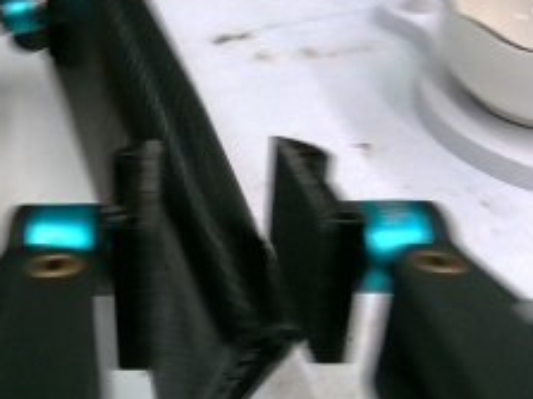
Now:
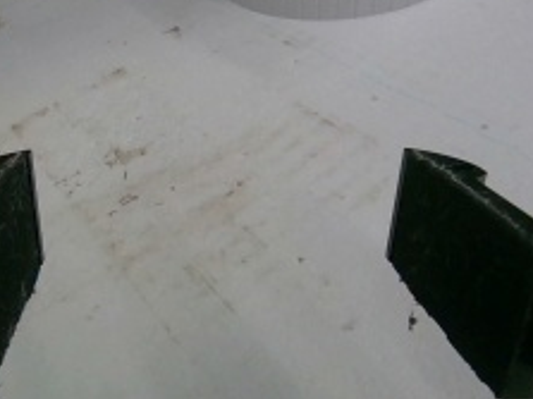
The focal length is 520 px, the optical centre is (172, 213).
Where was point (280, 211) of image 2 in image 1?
out of view
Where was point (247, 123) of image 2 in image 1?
hidden
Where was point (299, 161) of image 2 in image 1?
hidden
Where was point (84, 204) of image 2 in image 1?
hidden
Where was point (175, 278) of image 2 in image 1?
out of view
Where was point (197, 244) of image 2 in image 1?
out of view
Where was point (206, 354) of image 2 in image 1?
out of view
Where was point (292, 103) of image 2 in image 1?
hidden
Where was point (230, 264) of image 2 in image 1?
out of view
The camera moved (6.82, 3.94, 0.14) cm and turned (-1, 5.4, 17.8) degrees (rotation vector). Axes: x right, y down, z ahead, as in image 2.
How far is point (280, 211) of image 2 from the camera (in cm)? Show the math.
Same point in image 1: out of view, so can't triangulate
Depth by eye: about 21.3 cm
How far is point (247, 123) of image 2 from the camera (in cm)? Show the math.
Same point in image 1: hidden, so can't triangulate
Depth by eye: about 25.5 cm
